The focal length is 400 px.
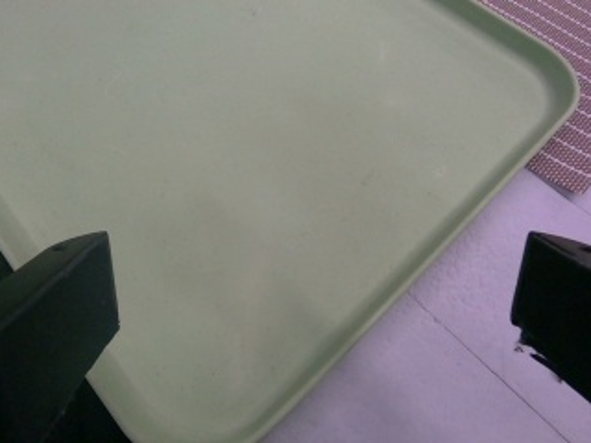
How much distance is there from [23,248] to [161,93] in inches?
3.98

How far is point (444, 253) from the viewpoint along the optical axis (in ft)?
0.59

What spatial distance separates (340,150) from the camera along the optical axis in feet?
0.65

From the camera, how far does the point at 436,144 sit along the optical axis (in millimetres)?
202

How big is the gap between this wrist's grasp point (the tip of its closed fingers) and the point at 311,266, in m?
0.06

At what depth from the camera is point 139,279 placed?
16.6 centimetres

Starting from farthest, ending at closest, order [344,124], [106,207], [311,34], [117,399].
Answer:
[311,34] > [344,124] > [106,207] > [117,399]

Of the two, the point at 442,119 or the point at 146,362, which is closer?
the point at 146,362

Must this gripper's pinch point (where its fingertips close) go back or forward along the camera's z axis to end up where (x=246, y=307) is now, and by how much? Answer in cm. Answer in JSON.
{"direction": "forward", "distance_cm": 5.1}

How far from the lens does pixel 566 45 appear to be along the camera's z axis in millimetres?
240

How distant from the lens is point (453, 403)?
155 millimetres

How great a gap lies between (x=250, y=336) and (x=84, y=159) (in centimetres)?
11.7

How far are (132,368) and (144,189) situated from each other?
79mm

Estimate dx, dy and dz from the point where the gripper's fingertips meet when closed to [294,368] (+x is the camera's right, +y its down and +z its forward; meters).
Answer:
(-0.004, 0.048, 0.042)

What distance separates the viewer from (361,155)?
197 millimetres

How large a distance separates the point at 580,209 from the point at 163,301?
0.20 metres

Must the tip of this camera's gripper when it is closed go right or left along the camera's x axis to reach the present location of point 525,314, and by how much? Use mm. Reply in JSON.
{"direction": "right", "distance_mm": 47}

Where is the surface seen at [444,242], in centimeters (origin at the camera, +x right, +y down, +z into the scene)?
(6.2, 0.9, 17.2)

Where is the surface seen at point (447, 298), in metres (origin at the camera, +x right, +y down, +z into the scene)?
(0.064, 0.033, 0.173)

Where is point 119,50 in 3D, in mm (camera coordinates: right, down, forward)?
(-99, -96, 219)

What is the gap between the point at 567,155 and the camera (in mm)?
206

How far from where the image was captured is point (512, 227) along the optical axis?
189 millimetres

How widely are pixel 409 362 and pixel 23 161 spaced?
0.20 meters

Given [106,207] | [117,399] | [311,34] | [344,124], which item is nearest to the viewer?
[117,399]

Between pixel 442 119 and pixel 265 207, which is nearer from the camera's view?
pixel 265 207

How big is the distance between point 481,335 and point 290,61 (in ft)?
0.54

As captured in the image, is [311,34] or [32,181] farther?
[311,34]
